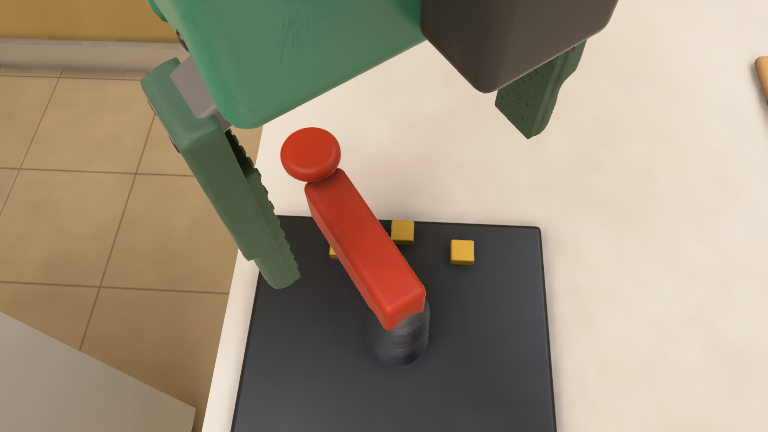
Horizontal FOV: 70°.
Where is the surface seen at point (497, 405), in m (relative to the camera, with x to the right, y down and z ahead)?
(0.053, 0.088, 0.256)

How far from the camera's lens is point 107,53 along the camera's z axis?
1473 millimetres

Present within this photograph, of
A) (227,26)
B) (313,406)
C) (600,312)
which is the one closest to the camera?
(227,26)

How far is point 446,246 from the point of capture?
0.294 m

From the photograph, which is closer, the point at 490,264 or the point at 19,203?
the point at 490,264

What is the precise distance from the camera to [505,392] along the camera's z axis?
10.17 inches

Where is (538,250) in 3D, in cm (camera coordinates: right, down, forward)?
(8.2, 1.8, 29.2)

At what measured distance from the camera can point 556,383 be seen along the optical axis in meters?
0.268

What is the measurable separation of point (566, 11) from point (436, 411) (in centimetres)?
20.5

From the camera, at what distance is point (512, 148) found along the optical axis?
0.332 meters

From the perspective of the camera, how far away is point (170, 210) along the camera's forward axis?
132.2 cm

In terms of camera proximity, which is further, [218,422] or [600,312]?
[600,312]

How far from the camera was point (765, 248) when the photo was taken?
0.298 meters

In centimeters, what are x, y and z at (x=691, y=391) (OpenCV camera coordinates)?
(14.7, 8.4, 26.4)

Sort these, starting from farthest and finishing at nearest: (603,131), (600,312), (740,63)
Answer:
(740,63)
(603,131)
(600,312)

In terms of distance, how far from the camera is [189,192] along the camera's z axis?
1.345m

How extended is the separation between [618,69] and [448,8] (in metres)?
0.307

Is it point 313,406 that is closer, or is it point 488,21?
point 488,21

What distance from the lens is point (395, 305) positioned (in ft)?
0.692

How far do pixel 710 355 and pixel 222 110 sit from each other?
0.890ft

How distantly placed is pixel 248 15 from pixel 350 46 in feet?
0.075

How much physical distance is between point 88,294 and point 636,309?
1.233 m

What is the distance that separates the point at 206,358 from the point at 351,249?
1038 mm
